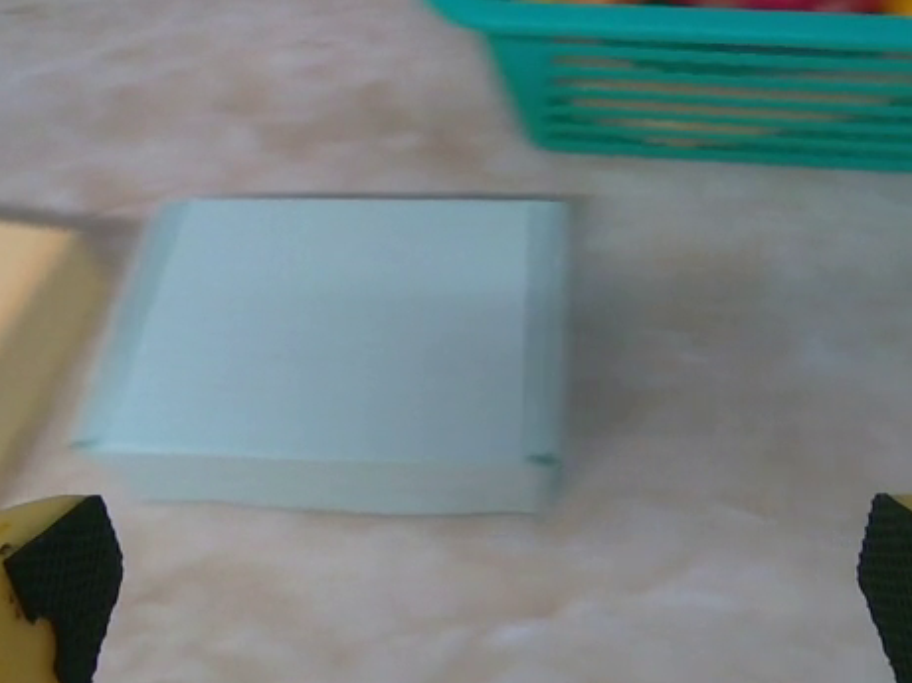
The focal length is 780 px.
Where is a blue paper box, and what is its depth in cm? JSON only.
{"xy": [329, 345], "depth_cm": 26.0}
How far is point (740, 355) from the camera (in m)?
0.296
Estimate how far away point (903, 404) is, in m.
0.281
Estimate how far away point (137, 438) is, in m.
0.245
